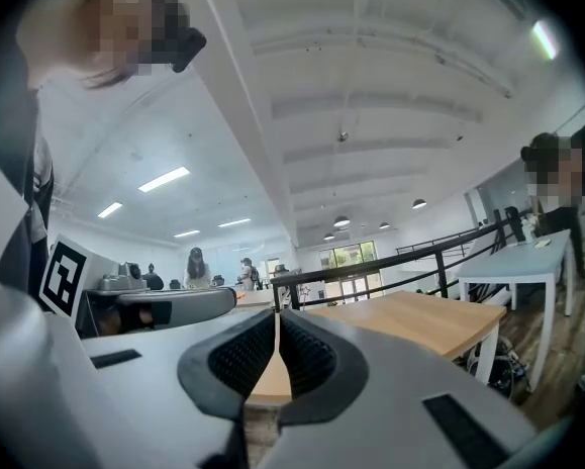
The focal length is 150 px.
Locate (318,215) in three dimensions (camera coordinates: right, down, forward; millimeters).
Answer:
(1238, -878, 7132)

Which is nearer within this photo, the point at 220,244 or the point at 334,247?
the point at 220,244

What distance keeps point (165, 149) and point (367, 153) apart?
5134 millimetres

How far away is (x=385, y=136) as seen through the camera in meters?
3.388

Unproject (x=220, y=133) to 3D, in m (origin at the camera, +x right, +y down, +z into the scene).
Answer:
(-1.416, -2.043, 2.557)

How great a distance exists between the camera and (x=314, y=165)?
4.185 metres

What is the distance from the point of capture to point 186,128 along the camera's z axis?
2.149 m

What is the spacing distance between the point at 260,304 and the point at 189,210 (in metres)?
5.436

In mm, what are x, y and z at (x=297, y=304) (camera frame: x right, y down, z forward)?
(48, 598, 1237)

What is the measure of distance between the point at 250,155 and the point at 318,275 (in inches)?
51.52

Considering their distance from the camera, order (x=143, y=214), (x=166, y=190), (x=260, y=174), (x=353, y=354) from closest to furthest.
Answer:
1. (x=353, y=354)
2. (x=260, y=174)
3. (x=166, y=190)
4. (x=143, y=214)

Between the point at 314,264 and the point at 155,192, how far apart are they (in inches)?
280.21

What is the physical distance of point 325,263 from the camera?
744.4cm

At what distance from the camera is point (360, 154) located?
394.5 centimetres

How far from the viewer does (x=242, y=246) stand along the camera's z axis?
6.310 meters

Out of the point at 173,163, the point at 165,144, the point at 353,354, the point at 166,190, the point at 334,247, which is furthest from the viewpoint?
the point at 334,247

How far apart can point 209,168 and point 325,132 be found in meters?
2.986

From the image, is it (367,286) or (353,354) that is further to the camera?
(367,286)

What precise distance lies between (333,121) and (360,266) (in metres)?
3.116

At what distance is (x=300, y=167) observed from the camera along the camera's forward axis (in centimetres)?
417.9

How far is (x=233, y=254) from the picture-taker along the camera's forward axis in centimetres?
617.2

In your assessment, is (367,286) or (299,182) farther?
(367,286)

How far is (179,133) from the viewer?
2.187m
